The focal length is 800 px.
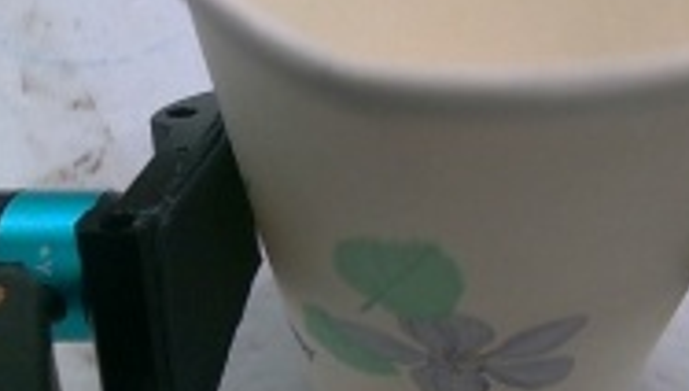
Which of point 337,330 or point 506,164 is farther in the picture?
point 337,330

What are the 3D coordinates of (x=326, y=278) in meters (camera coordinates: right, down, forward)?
(-0.002, 0.008, 0.076)

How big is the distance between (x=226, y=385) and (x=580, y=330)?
7.0 cm

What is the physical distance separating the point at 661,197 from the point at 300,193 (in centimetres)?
2.9

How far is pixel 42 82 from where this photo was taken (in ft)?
0.561

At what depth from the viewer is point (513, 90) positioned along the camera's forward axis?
4.9 centimetres

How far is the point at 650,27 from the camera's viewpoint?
8.8cm

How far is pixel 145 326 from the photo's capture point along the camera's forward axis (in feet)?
0.247

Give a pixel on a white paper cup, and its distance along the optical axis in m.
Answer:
[510, 156], 0.053 m

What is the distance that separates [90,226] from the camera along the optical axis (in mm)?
74

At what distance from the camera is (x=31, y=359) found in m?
0.061

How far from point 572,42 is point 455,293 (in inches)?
1.73

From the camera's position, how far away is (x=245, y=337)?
0.434 ft

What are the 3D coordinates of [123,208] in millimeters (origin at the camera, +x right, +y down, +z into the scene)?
(-20, 1, 75)

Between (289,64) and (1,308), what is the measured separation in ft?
0.106

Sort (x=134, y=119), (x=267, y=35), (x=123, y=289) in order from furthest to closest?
(x=134, y=119) > (x=123, y=289) > (x=267, y=35)

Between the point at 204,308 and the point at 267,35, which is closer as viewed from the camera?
the point at 267,35

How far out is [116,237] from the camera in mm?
73
